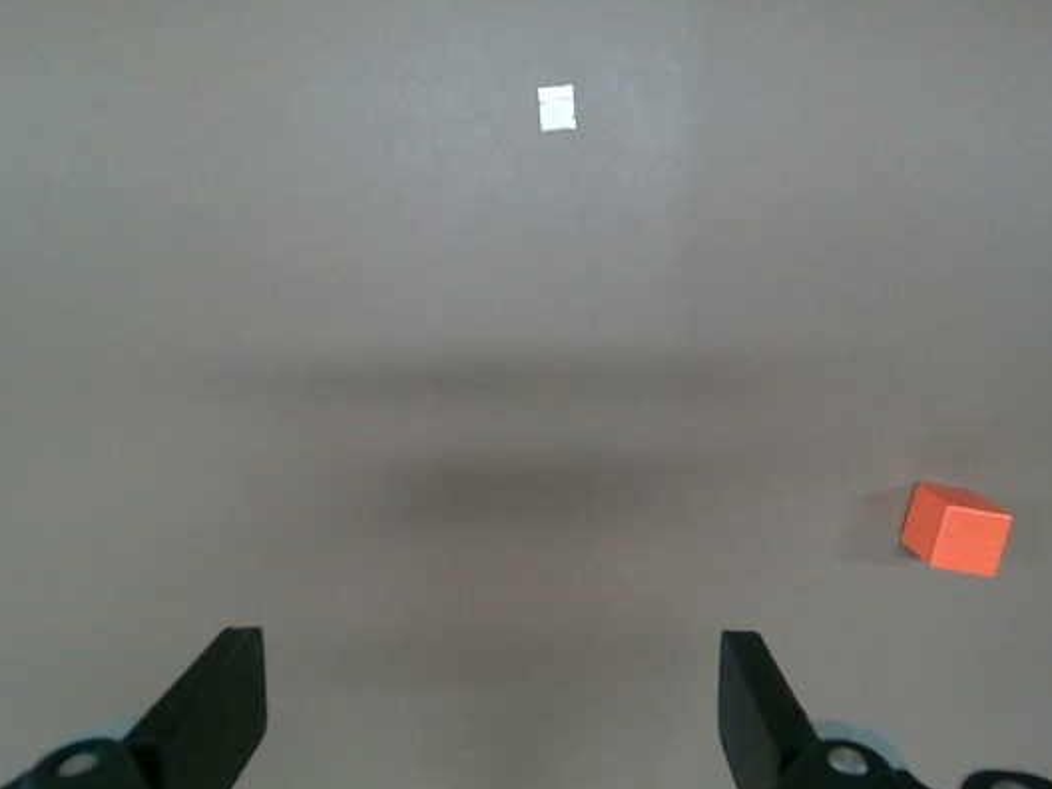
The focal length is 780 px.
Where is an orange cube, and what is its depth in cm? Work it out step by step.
Position in the image: (957, 530)
Endpoints: (945, 568), (966, 491)
Apparent size = sqrt((966 - 945)^2 + (568 - 491)^2) = 80 px
Real size ≈ 6.0 cm
Depth = focal length * real size / apparent size = 780 * 6.0 / 80 = 58.5 cm
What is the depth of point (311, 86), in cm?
53.2
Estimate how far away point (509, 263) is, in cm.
55.7
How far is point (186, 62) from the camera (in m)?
0.53
